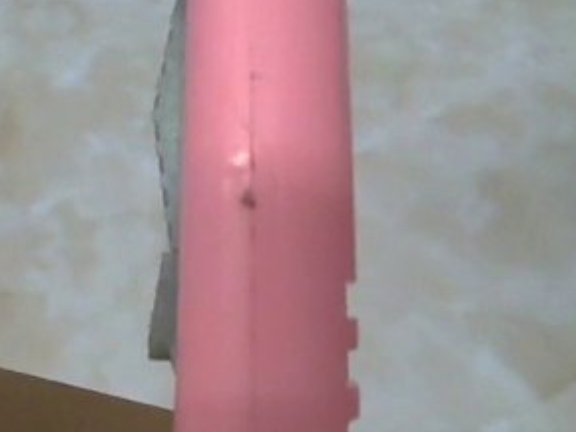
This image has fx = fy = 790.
Prompt: How much distance separates the camera from the pink cutter @ (x=260, y=233)?
[A] 26 mm [B] 115 mm [C] 244 mm [D] 54 mm
Response: [D] 54 mm

Prompt: How much distance separates the camera from the spot at (x=134, y=170)?
[A] 725 mm [B] 322 mm [C] 483 mm [D] 1088 mm
Response: [B] 322 mm

Prompt: How much distance separates the camera from the spot at (x=383, y=311)?
[A] 96 mm [B] 164 mm [C] 280 mm
Response: [C] 280 mm

Prompt: How much distance separates the camera from the spot at (x=134, y=331)?
[A] 147 mm [B] 75 mm [C] 289 mm [D] 569 mm
Response: [C] 289 mm

